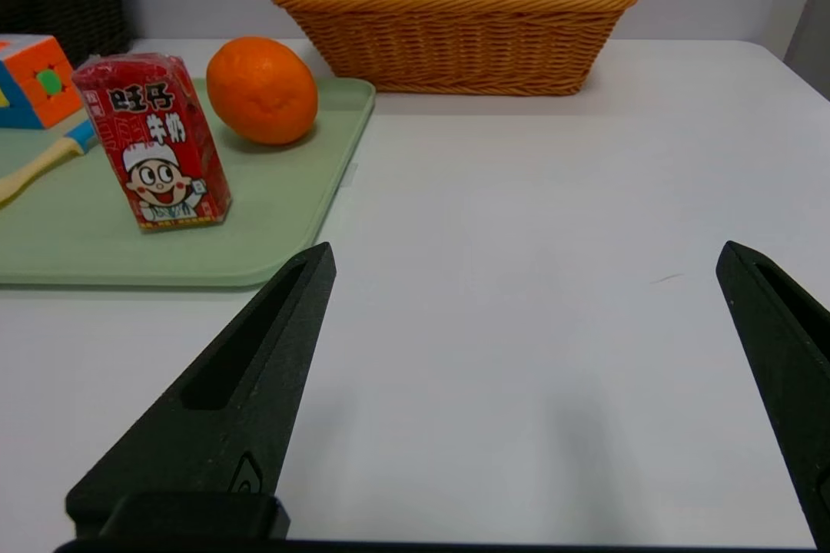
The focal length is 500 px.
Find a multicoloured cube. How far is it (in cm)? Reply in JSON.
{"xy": [31, 94], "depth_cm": 38.6}
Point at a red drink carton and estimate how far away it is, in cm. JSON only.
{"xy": [134, 85], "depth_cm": 25.1}
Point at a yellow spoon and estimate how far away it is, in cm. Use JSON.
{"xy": [75, 143], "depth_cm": 36.1}
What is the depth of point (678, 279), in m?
0.267
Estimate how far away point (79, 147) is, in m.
0.363
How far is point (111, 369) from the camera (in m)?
0.224
